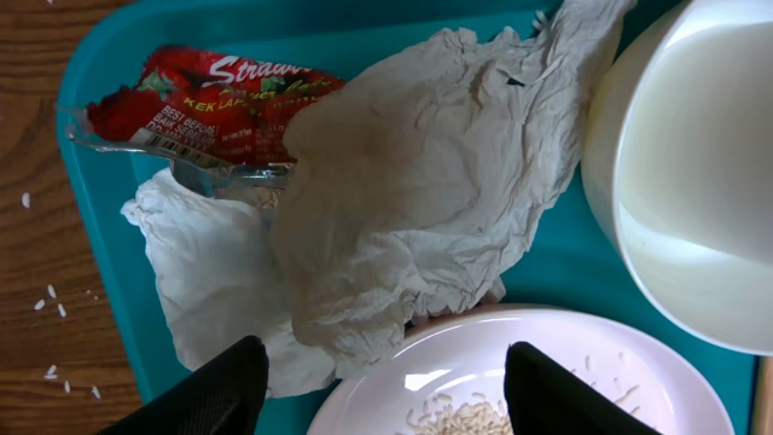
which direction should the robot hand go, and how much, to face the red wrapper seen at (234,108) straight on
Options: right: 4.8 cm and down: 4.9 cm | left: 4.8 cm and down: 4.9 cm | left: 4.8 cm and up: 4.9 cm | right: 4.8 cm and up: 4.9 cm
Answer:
left: 4.8 cm and up: 4.9 cm
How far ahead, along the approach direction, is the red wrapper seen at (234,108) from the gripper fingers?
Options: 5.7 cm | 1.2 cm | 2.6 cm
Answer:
5.7 cm
